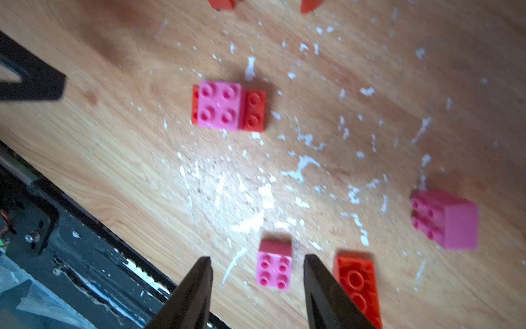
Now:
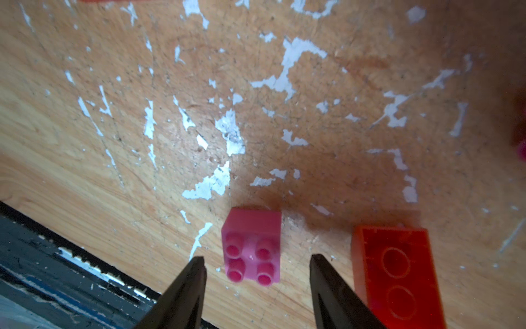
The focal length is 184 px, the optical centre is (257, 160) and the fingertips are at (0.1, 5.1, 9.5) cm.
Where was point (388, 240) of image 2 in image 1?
[352, 266]
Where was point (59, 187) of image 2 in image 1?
[147, 215]
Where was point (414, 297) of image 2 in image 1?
[365, 301]
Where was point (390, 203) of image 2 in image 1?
[354, 244]
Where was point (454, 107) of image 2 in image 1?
[381, 197]
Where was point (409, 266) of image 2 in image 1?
[363, 282]
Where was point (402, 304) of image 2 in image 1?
[359, 304]
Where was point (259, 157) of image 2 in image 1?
[281, 210]
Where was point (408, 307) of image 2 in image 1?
[361, 307]
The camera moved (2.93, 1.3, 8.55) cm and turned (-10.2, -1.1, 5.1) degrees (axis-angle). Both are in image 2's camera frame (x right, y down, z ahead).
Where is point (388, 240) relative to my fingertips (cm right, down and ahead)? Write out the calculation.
Same point in image 1: (352, 266)
Lens distortion: small
Without the rotation = (352, 266) rotated by (10.2, 1.1, -5.1) degrees = (356, 219)
Disparity in x = 356 − 388 = -32 px
Pixels from centre = 356 − 257 = 99 px
Depth = (focal length × move right − pixels from centre × move ahead) ÷ disparity = (184 × 2.93 − 99 × 8.55) ÷ (-32) = (539.12 − 846.45) ÷ (-32) = -307.33 ÷ (-32) = 9.6 cm
Right of the camera ≈ 6.8 cm
Down from the camera ≈ 3.9 cm
Offset = (right, down, depth) − fingertips = (6.8, 3.9, 9.6) − (0.1, 5.1, 9.5) = (6.7, -1.2, 0.1) cm
If I closed now, would that point be between the fingertips? no
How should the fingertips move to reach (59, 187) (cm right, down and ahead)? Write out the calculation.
Same point in image 1: (147, 215)
Lens distortion: small
Without the rotation = (147, 215) rotated by (10.2, 1.1, -5.1) degrees = (160, 189)
Disparity in x = 160 − 59 = 101 px
Pixels from centre = 160 − 257 = -97 px
Depth = (focal length × move right − pixels from centre × move ahead) ÷ disparity = (184 × 2.93 − (-97) × 8.55) ÷ 101 = (539.12 − (-829.35)) ÷ 101 = 1368.47 ÷ 101 = 13.5 cm
Right of the camera = (x − centre x) × depth ÷ focal length = (59 − 257) × 13.5 ÷ 184 = -14.5 cm
Down from the camera = (y − centre y) × depth ÷ focal length = (187 − 160) × 13.5 ÷ 184 = 2.0 cm
Offset = (right, down, depth) − fingertips = (-14.5, 2.0, 13.5) − (0.1, 5.1, 9.5) = (-14.6, -3.1, 4.0) cm
If I closed now, would that point be between the fingertips? no
